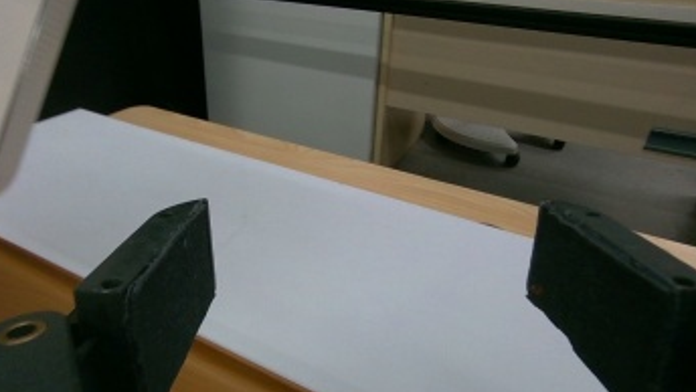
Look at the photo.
The spot at pixel (355, 346) has a depth from the camera of 10.6 in.
Seen from the camera, the spot at pixel (262, 91) lies further off than the spot at pixel (237, 156) by about 46.6 in.
Judging by eye, the spot at pixel (472, 215) is 17.3 in from the camera.
Weighing the spot at pixel (438, 283) against the spot at pixel (385, 225) for camera distance, the nearer is the spot at pixel (438, 283).
From the spot at pixel (237, 156) to the spot at pixel (385, 225) it is 7.8 in.
The estimated depth of the spot at pixel (223, 205) from the camera is 15.7 in.
